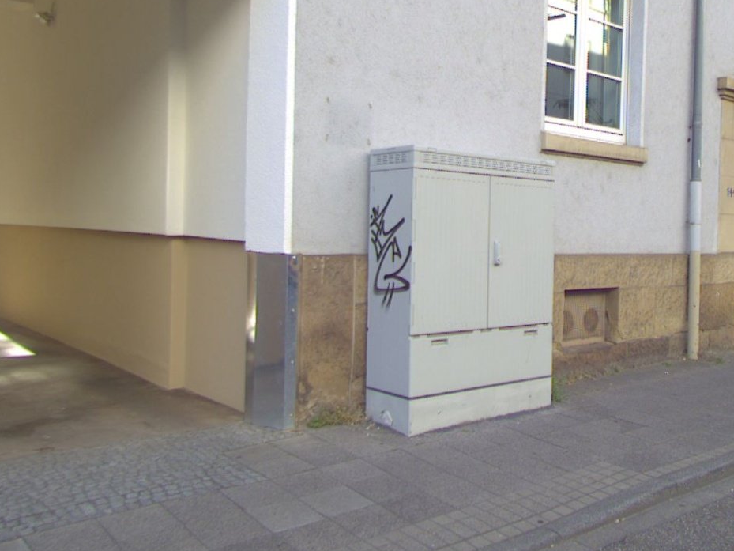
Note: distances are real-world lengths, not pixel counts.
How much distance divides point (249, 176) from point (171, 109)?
1378 millimetres

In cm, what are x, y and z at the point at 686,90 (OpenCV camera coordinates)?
(334, -185, 775)

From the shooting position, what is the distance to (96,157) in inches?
308

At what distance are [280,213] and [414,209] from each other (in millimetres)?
886

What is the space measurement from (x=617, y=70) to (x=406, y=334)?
12.6 feet

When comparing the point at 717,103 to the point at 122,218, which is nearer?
the point at 122,218

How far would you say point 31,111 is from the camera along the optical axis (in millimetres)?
9617

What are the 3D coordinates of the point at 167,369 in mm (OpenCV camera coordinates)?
(-1591, 731, 6713)

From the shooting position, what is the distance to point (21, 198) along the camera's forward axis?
10014 millimetres

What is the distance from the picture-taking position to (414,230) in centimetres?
511

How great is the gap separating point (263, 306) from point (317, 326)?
373 mm

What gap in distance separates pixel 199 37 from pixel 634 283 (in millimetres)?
4424

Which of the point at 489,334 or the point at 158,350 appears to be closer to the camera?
the point at 489,334

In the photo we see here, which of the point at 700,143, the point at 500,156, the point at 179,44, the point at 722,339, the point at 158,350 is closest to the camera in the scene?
the point at 500,156

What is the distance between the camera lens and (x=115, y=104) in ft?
24.2

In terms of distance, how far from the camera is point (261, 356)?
211 inches

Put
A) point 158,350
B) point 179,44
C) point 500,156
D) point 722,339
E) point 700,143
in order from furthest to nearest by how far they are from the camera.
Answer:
point 722,339
point 700,143
point 158,350
point 179,44
point 500,156

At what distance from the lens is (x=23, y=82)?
992 cm

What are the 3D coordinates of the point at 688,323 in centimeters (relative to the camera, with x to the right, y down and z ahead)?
(340, 50, 795)

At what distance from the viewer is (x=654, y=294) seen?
757 centimetres

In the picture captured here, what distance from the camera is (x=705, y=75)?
779 cm

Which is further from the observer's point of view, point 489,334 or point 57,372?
point 57,372

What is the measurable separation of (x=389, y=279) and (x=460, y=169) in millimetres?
866
